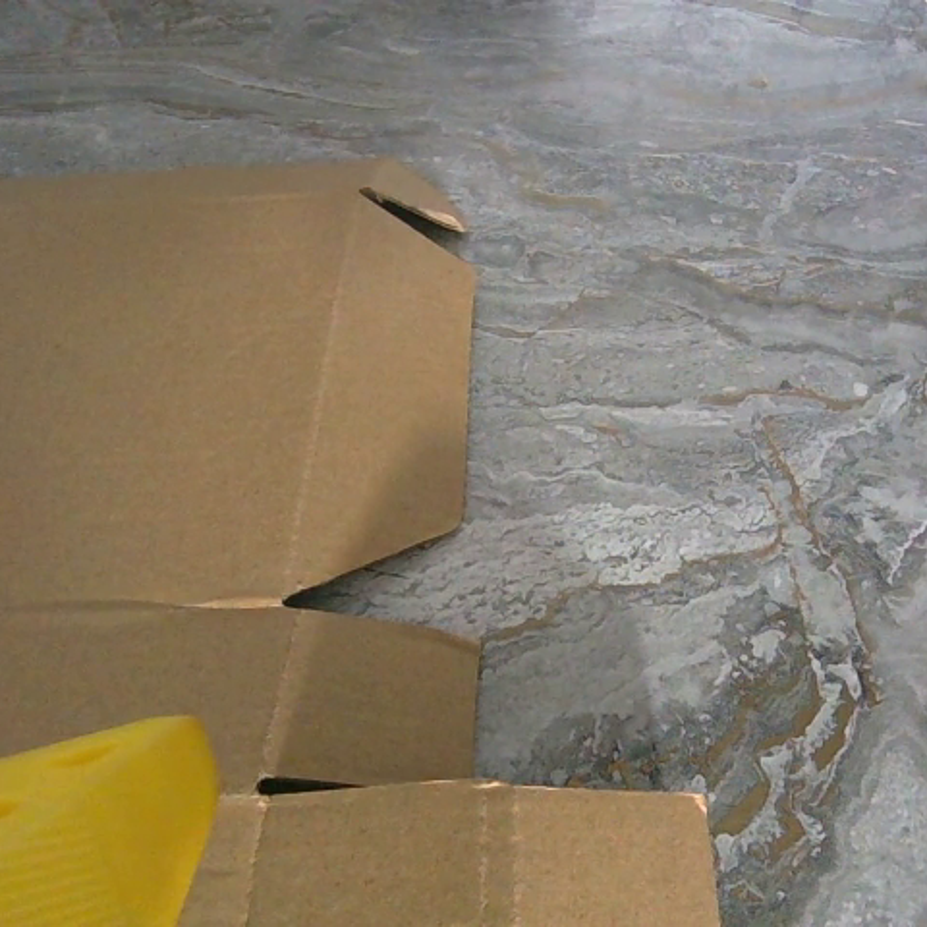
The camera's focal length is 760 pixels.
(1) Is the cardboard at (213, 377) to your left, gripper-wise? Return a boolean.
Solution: true
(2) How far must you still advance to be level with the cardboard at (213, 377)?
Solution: Looks like 11.7 cm.
